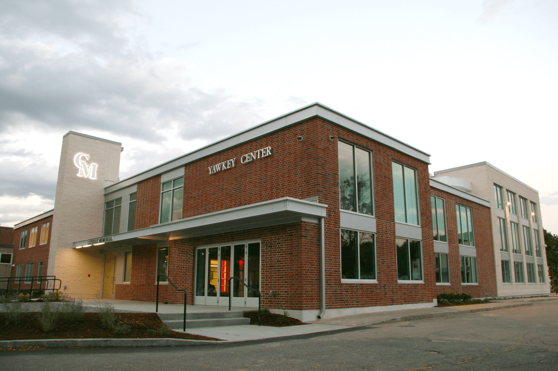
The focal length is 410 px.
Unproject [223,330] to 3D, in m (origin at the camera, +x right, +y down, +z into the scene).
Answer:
(-1.40, 3.68, 10.35)

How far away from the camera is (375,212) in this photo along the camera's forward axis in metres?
15.6

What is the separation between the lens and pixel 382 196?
1612cm

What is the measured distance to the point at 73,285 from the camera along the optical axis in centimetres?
2306

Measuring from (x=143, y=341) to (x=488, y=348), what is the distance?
664 cm

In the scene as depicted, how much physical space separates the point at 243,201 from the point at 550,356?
11033 millimetres

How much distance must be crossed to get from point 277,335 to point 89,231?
62.0 feet

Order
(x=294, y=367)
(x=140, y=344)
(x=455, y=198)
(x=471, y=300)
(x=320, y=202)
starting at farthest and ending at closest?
1. (x=455, y=198)
2. (x=471, y=300)
3. (x=320, y=202)
4. (x=140, y=344)
5. (x=294, y=367)

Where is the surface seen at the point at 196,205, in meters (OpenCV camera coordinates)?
(-3.67, 0.90, 18.09)

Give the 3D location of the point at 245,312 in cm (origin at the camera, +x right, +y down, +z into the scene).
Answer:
(-102, 388, 1244)

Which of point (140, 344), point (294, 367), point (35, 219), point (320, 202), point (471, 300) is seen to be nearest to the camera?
point (294, 367)

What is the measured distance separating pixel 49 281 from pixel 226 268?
1359 cm

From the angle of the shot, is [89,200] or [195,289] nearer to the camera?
[195,289]

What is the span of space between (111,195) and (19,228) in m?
15.6

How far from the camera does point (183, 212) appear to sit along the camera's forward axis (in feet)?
61.4

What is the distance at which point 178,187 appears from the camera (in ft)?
64.4

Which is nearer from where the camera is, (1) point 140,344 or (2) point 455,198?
(1) point 140,344

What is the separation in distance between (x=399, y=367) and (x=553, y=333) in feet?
18.4

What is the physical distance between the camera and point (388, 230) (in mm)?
15992

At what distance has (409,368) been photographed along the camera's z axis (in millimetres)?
5855

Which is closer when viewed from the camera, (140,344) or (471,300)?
(140,344)

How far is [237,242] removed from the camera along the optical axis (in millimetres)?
14828

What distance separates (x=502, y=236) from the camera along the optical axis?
29.4 meters
